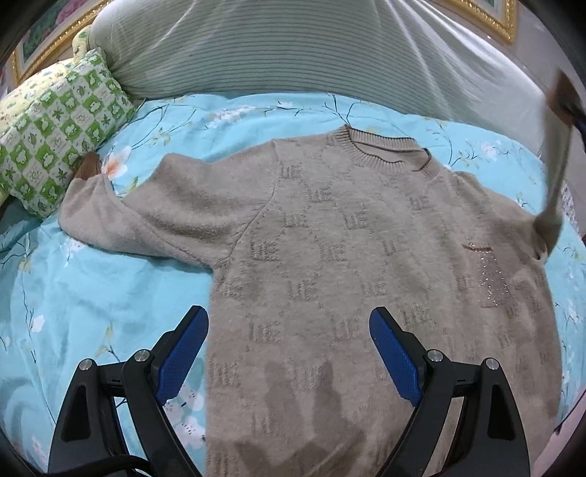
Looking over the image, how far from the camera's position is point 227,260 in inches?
7.78

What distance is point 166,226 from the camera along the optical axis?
20.2 centimetres

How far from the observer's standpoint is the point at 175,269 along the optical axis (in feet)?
0.66

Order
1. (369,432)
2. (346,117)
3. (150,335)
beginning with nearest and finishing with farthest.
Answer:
(369,432) → (150,335) → (346,117)

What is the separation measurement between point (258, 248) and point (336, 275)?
0.240 feet

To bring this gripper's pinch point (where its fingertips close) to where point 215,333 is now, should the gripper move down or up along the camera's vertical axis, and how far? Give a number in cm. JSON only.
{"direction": "down", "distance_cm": 3.4}

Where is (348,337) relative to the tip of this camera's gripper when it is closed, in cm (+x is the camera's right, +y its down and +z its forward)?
(4.7, 3.7, 3.4)

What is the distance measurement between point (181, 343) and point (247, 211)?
0.16 meters

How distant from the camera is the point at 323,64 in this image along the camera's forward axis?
1.151ft

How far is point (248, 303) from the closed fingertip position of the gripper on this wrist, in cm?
5.9

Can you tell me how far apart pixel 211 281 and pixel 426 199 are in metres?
0.27

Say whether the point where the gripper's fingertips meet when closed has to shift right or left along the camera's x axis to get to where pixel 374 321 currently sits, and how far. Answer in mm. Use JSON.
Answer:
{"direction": "right", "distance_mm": 44}

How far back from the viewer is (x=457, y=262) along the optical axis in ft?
0.65

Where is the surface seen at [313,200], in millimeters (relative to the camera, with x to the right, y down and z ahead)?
(26, -49, 238)

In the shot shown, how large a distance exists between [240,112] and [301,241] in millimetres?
276

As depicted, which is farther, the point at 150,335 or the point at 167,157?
the point at 167,157

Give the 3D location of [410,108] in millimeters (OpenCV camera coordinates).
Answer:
(302, -342, 428)

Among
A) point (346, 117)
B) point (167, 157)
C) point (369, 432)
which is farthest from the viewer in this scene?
point (346, 117)

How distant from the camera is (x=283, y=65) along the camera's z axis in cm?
34.0

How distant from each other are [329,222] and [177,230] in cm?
15.2

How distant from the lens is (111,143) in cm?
33.6

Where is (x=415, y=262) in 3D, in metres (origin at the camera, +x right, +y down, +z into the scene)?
(0.125, 0.016, 0.200)

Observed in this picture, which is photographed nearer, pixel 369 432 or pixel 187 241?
pixel 369 432

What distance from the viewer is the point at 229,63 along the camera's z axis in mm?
339

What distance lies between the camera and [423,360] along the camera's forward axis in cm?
6.6

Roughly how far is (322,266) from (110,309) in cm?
21.5
